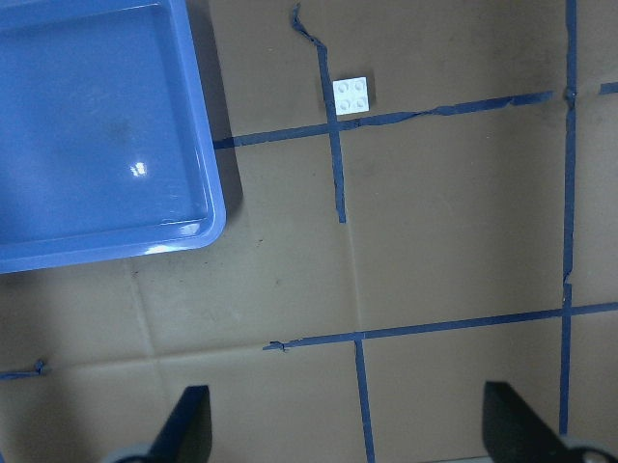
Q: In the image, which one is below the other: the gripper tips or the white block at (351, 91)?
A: the gripper tips
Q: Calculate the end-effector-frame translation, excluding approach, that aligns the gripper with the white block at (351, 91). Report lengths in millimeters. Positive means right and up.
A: [26, 162]
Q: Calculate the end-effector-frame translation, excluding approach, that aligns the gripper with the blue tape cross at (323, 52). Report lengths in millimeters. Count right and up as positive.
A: [-1, 202]
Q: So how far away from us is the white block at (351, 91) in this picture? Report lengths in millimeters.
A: 432
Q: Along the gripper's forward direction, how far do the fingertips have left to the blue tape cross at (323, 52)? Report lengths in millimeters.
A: 306
